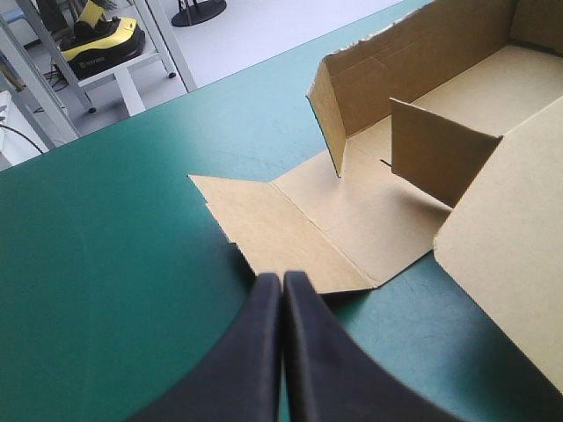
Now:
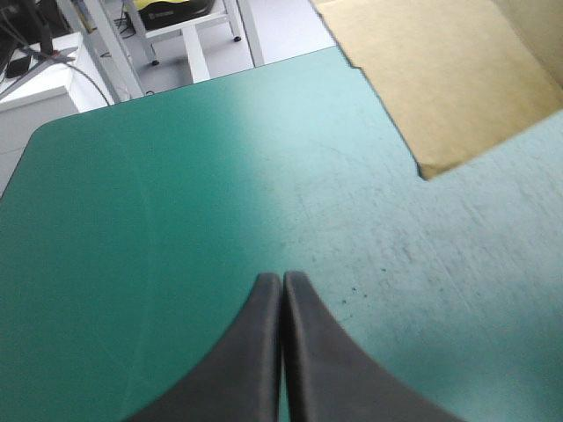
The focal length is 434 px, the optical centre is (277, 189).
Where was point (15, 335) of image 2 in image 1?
out of view
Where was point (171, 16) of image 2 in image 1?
[103, 62]
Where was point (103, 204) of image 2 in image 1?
[41, 246]
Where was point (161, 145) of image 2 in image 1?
[93, 182]
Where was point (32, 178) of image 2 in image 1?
out of view
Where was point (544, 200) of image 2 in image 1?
hidden
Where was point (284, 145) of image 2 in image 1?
[209, 162]
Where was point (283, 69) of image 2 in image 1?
[203, 94]
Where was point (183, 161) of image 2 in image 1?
[115, 193]
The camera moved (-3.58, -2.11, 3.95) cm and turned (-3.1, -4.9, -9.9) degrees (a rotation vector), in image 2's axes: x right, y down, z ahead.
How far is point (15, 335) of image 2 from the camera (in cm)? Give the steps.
In image 1: out of view, so can't triangulate
Estimated depth ≈ 34.4 cm
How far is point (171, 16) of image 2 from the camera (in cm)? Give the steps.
In image 1: (103, 62)
Lens distortion: small
Without the rotation = (103, 62) rotated by (3.1, 4.9, 9.9) degrees = (168, 15)
Disparity in x = 168 − 171 = -3 px, too small to triangulate
Estimated depth ≈ 295.9 cm
